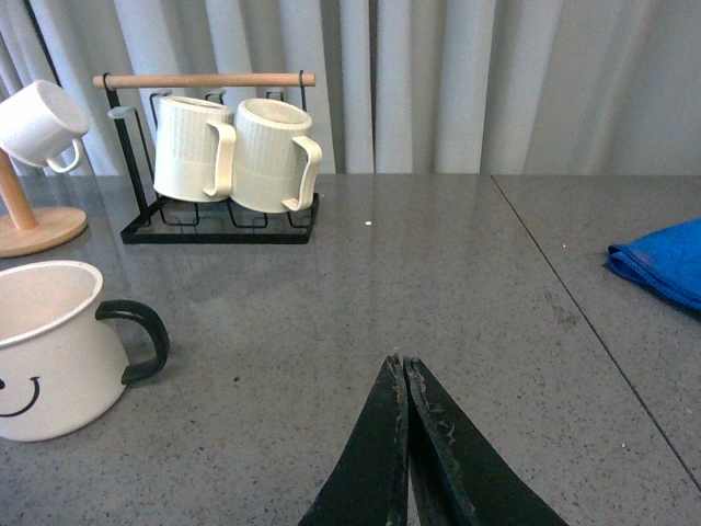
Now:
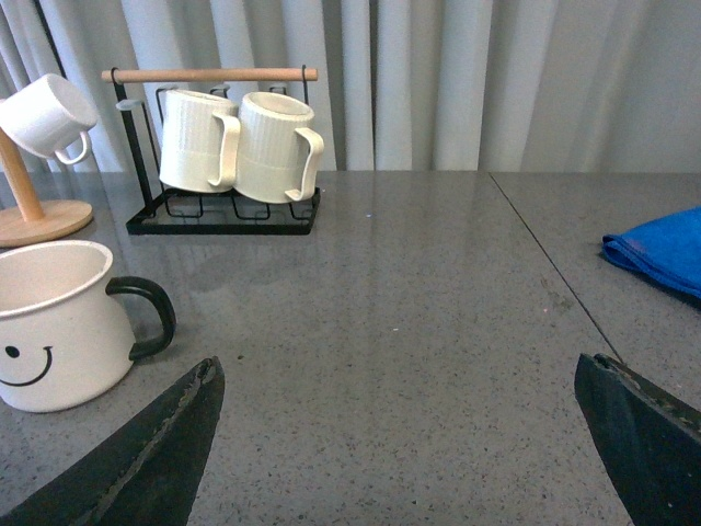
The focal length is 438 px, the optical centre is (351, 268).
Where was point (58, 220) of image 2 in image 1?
[51, 229]
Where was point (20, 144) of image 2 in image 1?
[10, 153]
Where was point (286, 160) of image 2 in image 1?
[283, 170]
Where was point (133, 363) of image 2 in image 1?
[125, 387]
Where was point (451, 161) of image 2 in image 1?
[453, 164]
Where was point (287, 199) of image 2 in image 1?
[285, 209]
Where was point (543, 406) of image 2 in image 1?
[549, 432]
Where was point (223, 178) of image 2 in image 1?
[219, 187]
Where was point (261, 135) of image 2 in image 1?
[257, 144]
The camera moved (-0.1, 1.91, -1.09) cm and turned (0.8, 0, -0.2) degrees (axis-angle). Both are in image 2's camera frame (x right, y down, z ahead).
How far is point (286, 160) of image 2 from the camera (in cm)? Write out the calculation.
In image 1: (283, 170)
Lens distortion: small
Without the rotation = (283, 170) rotated by (-0.8, 0, 0.2) degrees = (284, 176)
Disparity in y = 176 - 160 = 16 px
Pixels from centre = 176 - 268 = -92 px
Depth = (focal length * move down - pixels from centre * move ahead) / disparity = (438 * 1.91 - (-92) * (-1.09)) / 16 = (836.58 - 100.28) / 16 = 736.3 / 16 = 46.0 cm
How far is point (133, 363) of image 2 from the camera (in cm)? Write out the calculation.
In image 1: (125, 387)
Lens distortion: small
Without the rotation = (125, 387) rotated by (-0.8, 0, 0.2) degrees = (124, 393)
Disparity in y = 393 - 363 = 30 px
Pixels from centre = 393 - 268 = 125 px
Depth = (focal length * move down - pixels from centre * move ahead) / disparity = (438 * 1.91 - 125 * (-1.09)) / 30 = (836.58 - (-136.25)) / 30 = 972.83 / 30 = 32.4 cm
